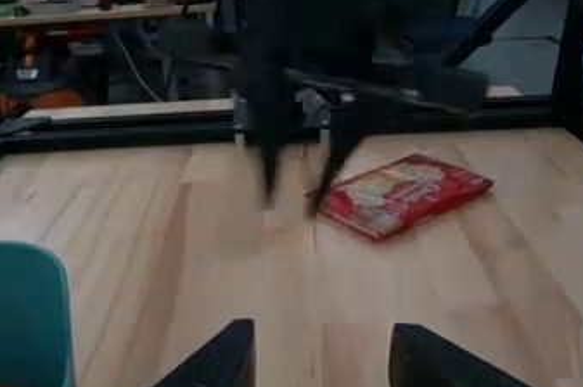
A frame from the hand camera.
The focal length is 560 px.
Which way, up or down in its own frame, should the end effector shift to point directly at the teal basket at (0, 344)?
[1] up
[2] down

2

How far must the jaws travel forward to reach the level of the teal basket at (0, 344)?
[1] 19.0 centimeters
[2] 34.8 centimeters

1

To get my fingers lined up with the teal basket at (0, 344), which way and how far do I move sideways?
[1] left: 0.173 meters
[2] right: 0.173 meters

1

